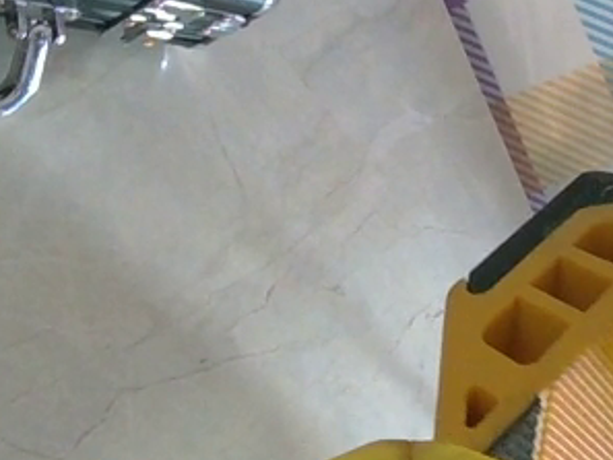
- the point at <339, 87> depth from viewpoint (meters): 0.48
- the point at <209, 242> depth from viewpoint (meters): 0.38
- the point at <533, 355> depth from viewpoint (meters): 0.12
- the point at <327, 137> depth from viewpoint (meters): 0.46
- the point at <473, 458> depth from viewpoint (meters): 0.08
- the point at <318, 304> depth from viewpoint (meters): 0.42
